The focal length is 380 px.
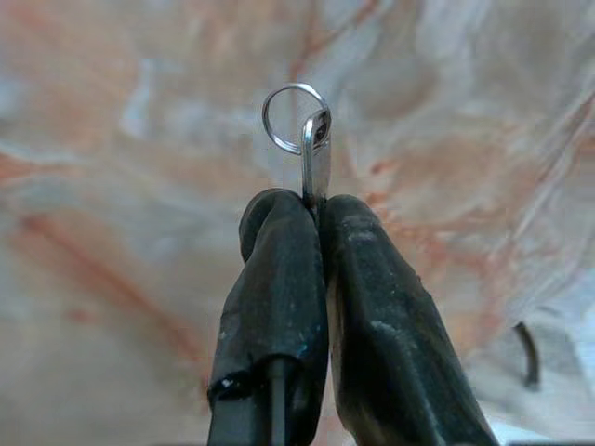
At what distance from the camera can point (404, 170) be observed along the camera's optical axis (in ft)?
0.878

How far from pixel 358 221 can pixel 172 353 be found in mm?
210

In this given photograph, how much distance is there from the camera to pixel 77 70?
0.143 m

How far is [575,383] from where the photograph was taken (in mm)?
784

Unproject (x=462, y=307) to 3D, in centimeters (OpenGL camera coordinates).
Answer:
(20.6, -11.3, -45.5)

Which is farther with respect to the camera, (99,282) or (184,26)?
(99,282)

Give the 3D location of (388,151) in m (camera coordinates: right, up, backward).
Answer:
(0.063, 0.042, -0.250)

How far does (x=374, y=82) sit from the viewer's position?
8.48 inches

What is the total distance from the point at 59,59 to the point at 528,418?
0.958 m

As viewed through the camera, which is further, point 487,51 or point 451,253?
point 451,253

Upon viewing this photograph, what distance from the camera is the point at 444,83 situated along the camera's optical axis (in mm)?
243

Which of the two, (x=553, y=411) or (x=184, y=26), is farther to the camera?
(x=553, y=411)

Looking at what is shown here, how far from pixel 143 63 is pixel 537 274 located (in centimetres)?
58.7

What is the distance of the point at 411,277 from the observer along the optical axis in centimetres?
6.7

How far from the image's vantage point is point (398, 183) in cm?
27.1

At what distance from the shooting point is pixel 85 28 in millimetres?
138

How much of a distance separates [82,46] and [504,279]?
0.508 metres

